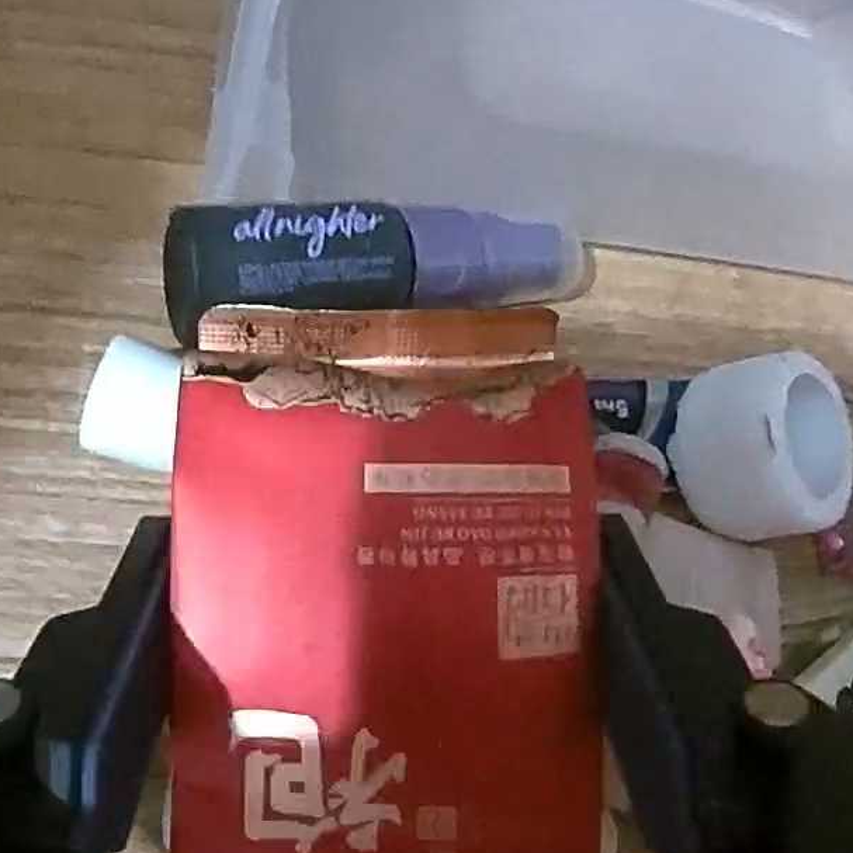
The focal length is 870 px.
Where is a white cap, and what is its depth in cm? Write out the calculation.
Pixel: (134, 405)
Edges: (122, 462), (146, 342)
Size in the image = sqrt((146 - 122)^2 + (462 - 342)^2) = 122 px
True size ≈ 2.0 cm
Distance from the camera = focal length * true size / size in the image = 870 * 2.0 / 122 = 14.3 cm
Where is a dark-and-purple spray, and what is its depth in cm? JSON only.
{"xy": [373, 250], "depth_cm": 16.2}
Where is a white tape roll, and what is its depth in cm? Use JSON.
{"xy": [773, 444], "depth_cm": 15.0}
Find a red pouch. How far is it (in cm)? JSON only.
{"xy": [380, 760], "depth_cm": 9.0}
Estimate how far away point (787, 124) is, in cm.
17.5
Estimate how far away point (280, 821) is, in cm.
8.7
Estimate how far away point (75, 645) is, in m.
0.087
